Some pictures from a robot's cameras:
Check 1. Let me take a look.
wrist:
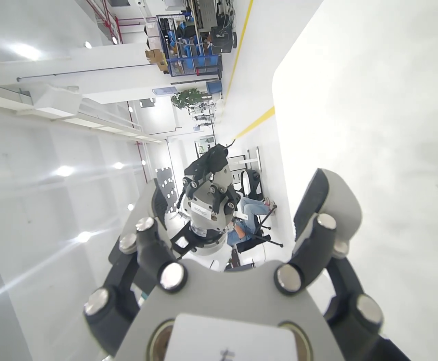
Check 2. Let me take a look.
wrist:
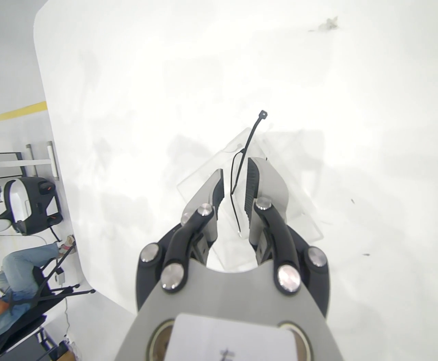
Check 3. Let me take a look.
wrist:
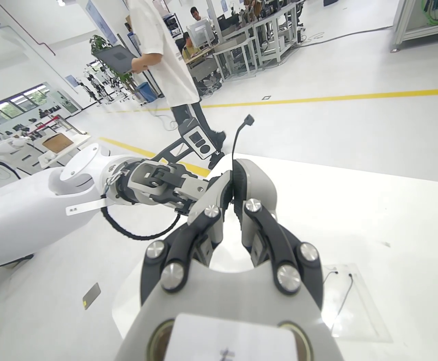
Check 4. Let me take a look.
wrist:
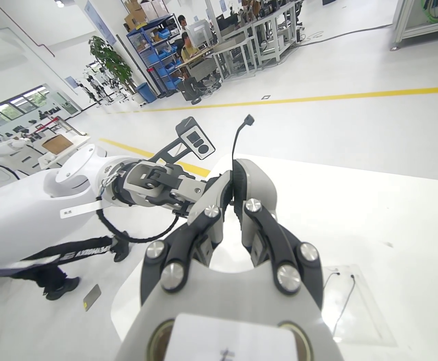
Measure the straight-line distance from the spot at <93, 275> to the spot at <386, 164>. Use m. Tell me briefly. My estimate is 2.54 metres.
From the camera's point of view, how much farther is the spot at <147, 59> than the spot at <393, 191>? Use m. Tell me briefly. I'd say 4.04 metres.
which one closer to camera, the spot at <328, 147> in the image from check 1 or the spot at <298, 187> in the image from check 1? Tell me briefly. Closer: the spot at <328, 147> in the image from check 1
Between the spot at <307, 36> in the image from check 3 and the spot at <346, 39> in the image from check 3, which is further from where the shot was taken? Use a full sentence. The spot at <307, 36> in the image from check 3 is further away.
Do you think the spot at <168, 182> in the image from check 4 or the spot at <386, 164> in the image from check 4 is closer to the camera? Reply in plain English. The spot at <168, 182> in the image from check 4, it seems.
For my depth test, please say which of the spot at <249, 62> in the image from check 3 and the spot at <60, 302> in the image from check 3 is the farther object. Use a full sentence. The spot at <249, 62> in the image from check 3 is the more distant one.
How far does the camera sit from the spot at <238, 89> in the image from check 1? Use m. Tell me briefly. The depth is 3.48 metres.
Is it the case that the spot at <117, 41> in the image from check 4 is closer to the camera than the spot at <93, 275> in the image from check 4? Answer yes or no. no
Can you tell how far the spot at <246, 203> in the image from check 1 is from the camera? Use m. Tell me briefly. Somewhere near 2.90 metres.
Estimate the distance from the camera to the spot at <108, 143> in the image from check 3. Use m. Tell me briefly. Around 3.47 metres.
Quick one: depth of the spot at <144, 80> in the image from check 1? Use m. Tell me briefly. Maybe 4.79 metres.
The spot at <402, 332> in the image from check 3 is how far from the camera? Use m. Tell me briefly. That's 0.22 metres.
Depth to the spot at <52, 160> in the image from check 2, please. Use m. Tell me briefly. Looks like 1.94 metres.
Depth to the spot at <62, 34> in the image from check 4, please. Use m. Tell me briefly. Around 4.68 metres.
